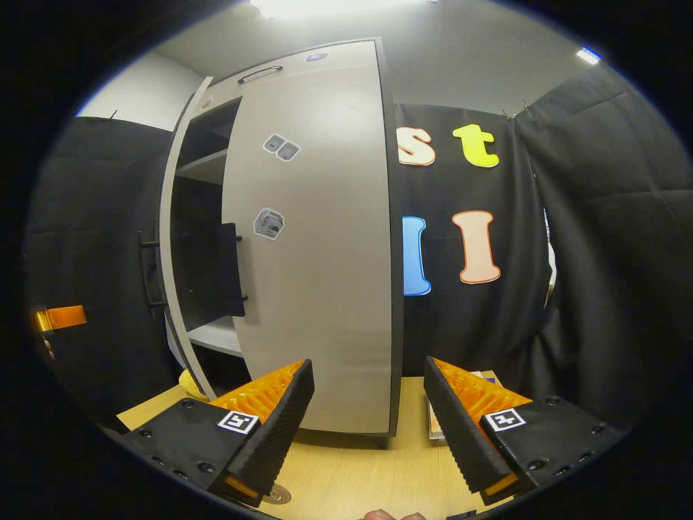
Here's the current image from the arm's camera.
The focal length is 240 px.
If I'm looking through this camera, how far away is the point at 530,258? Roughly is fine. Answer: 0.70 meters
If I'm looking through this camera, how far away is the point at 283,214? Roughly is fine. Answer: 0.29 meters
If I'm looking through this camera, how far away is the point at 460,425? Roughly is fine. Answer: 0.06 meters
